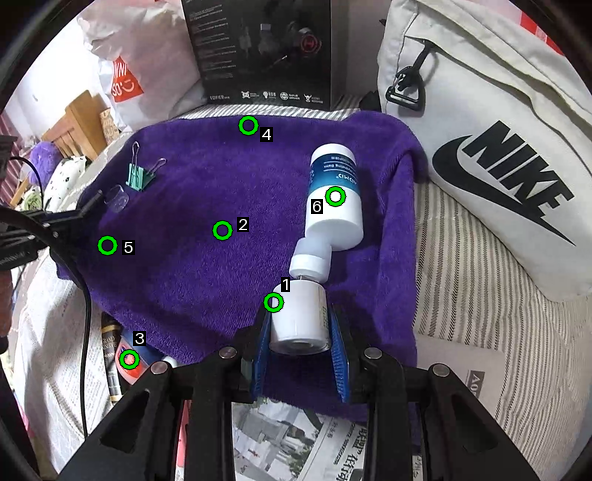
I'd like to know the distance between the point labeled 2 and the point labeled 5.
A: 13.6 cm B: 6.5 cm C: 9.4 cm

A: 13.6 cm

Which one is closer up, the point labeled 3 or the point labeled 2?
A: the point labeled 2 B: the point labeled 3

B: the point labeled 3

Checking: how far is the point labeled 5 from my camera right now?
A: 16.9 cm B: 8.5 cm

A: 16.9 cm

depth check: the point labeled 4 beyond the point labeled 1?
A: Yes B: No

A: Yes

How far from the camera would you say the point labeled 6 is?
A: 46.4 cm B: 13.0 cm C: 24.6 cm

B: 13.0 cm

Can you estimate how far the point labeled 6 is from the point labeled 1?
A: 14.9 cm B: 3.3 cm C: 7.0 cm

C: 7.0 cm

